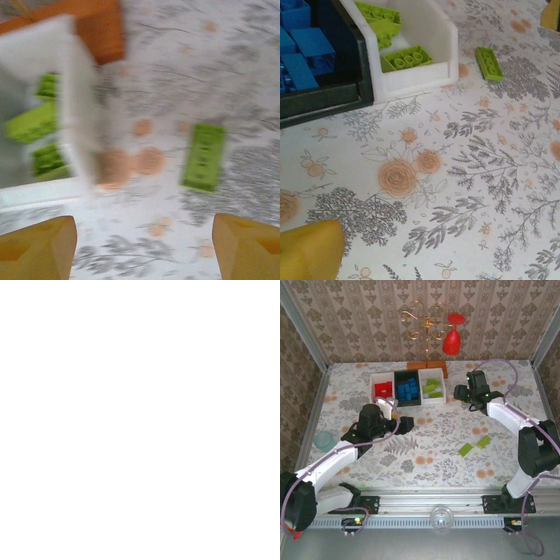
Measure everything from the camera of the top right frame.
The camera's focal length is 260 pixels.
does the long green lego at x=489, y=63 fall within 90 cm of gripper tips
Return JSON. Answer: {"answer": true}
